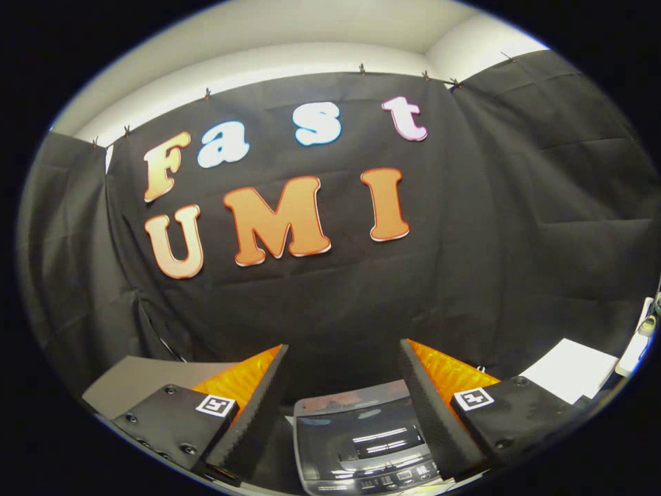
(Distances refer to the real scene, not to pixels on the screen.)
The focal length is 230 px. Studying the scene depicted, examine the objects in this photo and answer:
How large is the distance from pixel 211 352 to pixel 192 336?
0.137 meters

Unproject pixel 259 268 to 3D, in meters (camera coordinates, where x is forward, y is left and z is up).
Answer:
(0.863, 0.282, -0.089)

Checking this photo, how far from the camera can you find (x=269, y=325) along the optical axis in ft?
2.932

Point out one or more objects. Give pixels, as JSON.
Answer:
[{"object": "washing machine", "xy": [359, 442]}, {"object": "white fixture", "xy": [639, 341]}]

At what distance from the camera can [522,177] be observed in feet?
2.266

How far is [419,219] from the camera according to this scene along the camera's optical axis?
885 mm

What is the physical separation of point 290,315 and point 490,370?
128.0 centimetres

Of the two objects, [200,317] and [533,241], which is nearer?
[533,241]

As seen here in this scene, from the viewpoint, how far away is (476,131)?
82.9 centimetres

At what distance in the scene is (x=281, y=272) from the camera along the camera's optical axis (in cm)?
86.7

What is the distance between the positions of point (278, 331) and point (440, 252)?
799 millimetres

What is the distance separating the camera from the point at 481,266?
900mm

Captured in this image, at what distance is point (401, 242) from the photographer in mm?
887

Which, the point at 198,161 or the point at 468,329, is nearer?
the point at 198,161

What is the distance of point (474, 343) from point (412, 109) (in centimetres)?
141.6

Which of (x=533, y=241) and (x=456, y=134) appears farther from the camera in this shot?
(x=456, y=134)

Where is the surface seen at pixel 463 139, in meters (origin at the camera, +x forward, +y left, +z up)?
(0.858, -0.644, 0.630)

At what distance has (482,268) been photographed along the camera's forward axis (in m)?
0.901
